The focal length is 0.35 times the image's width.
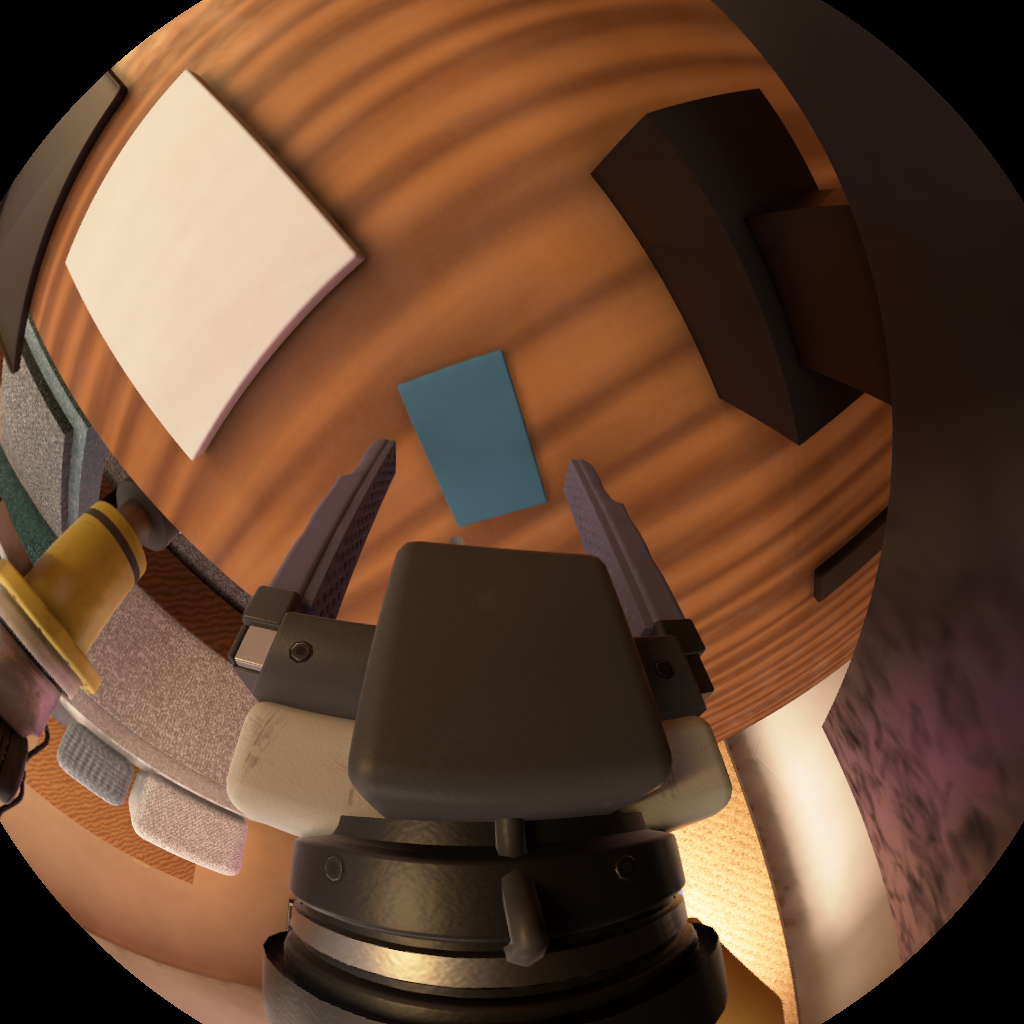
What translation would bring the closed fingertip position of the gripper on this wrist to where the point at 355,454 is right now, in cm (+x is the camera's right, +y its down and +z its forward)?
(-7.3, -1.0, 1.9)

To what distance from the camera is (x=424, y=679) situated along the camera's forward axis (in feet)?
0.105

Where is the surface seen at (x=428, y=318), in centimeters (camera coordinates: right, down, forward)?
(-3.9, -9.1, 15.1)

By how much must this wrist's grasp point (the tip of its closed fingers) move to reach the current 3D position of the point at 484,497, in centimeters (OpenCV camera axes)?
(-0.2, 1.4, 3.5)

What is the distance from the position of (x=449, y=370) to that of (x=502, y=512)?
0.281ft

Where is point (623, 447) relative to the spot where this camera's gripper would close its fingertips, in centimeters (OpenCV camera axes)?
(7.6, -1.4, 2.7)

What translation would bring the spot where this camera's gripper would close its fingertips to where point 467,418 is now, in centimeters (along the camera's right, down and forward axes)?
(-0.8, -2.5, 1.0)

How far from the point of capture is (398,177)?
4.31 inches

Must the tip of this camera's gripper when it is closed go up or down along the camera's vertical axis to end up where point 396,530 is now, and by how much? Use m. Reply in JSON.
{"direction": "down", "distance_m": 0.033}

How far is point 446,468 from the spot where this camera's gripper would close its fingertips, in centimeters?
3.2

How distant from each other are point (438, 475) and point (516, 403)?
0.188ft

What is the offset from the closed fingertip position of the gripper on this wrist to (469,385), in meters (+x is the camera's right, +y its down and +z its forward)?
(-0.007, -0.039, 0.001)

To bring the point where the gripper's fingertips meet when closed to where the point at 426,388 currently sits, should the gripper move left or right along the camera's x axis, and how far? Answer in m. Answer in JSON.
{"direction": "left", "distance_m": 0.028}

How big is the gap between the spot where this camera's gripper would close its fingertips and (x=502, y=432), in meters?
0.026

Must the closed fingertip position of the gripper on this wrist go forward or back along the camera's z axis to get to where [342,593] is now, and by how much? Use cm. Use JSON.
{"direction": "back", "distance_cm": 7.0}

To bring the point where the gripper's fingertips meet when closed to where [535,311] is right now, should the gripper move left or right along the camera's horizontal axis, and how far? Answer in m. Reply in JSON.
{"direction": "right", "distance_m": 0.025}

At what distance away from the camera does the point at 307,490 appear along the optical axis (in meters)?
0.195

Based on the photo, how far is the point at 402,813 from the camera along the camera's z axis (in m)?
0.026

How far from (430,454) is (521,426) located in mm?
50

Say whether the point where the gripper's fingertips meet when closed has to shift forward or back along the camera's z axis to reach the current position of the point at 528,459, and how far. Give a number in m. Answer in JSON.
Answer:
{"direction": "forward", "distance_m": 0.024}
